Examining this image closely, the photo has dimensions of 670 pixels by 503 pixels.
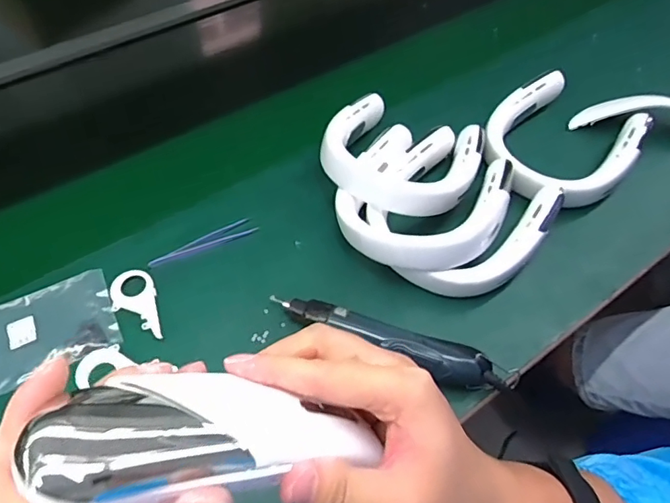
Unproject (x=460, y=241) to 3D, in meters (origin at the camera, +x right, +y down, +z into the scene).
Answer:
(0.133, -0.012, 0.546)

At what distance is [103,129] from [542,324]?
1.41m

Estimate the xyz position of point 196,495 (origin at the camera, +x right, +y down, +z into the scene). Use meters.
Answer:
(-0.050, 0.088, 0.190)

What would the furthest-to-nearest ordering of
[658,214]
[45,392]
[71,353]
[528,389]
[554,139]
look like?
[528,389] > [554,139] > [658,214] > [71,353] > [45,392]

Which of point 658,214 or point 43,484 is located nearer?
point 43,484

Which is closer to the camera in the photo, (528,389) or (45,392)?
(45,392)

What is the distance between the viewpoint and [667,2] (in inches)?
42.25

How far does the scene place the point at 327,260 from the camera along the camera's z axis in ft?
1.98

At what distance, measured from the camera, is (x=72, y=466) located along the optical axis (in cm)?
18.5

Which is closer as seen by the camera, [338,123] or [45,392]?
[45,392]

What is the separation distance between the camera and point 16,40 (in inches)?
53.24

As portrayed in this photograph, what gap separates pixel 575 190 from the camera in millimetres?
629

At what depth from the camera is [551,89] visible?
737mm

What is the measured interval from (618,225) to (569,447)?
30.16 inches

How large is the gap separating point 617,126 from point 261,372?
67.9 cm

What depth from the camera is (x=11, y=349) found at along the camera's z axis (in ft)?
1.74

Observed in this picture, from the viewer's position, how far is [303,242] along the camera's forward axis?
0.61 meters

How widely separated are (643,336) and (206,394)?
0.81 metres

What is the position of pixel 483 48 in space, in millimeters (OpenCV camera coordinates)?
(263, -361, 887)

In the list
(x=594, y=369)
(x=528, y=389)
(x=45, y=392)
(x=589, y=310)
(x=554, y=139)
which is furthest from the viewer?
(x=528, y=389)

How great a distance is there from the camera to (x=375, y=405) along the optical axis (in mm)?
243

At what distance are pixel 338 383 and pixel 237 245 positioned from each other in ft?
1.30

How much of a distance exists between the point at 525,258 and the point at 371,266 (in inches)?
6.91
